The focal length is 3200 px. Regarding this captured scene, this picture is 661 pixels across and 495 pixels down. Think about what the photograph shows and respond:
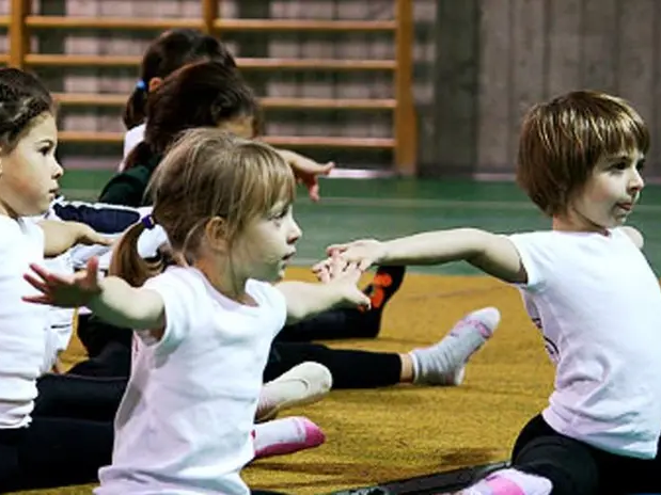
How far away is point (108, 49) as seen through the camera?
17.6 metres

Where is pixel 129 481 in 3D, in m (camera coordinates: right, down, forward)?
(-0.23, 0.26, 3.61)

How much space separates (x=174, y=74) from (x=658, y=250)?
4526mm

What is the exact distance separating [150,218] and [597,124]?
24.3 inches

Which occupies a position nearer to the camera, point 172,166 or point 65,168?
point 172,166

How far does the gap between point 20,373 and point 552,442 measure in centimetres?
75

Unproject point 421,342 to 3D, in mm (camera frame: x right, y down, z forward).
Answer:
(200, 211, 7048)

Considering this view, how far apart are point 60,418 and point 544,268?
85 centimetres

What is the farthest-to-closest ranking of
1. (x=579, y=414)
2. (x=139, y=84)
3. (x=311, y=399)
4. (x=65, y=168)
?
(x=65, y=168) → (x=139, y=84) → (x=311, y=399) → (x=579, y=414)

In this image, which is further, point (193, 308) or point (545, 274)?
point (545, 274)

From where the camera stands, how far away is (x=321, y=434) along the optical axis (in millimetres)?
4955

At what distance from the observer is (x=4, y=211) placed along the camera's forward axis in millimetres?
4447

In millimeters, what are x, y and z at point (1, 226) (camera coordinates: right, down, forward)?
(-447, -28, 4349)

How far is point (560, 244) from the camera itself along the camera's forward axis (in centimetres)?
429

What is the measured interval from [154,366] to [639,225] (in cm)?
830

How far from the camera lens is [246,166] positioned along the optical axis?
12.1 feet

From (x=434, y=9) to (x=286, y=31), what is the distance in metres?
0.86

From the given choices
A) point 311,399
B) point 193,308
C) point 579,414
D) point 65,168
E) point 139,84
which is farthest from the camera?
point 65,168

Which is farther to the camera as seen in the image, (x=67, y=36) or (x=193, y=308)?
(x=67, y=36)

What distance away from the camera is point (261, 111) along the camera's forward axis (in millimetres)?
6292

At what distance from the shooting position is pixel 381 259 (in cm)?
385

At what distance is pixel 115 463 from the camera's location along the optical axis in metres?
3.65

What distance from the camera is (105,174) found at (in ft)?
52.2
